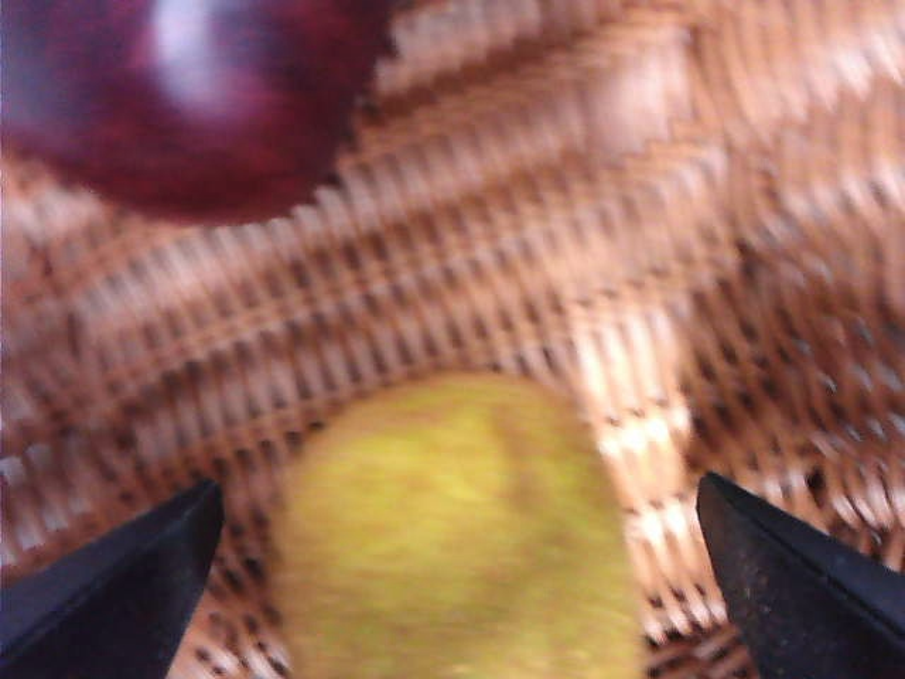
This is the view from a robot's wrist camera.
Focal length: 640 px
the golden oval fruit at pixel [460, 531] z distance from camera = 8.6 cm.
